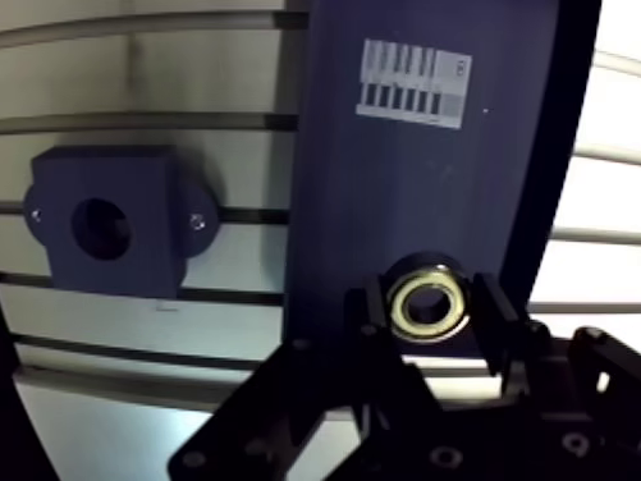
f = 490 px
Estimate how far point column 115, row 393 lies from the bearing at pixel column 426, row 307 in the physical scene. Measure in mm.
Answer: 230 mm
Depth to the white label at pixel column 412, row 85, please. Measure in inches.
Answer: 8 in
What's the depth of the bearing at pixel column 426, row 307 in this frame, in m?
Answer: 0.18 m
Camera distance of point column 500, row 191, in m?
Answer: 0.24 m
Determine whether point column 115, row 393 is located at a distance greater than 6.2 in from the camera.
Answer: yes
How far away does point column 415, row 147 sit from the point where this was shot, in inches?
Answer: 9 in
